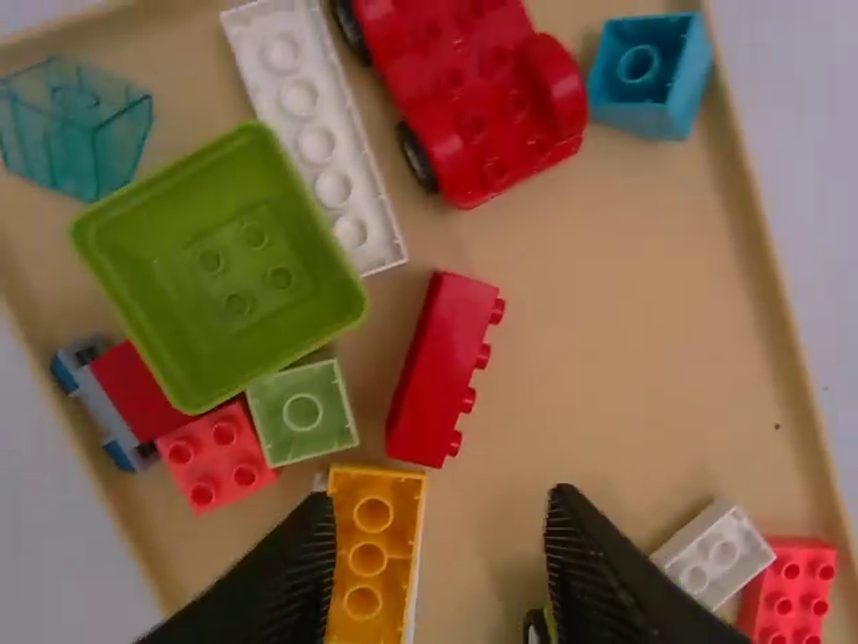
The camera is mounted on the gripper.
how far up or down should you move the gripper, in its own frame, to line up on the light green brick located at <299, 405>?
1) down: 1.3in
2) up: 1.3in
1
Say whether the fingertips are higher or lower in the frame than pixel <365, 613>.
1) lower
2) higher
2
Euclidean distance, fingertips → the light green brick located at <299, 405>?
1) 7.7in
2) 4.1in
2
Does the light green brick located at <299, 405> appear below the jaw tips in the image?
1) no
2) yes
1
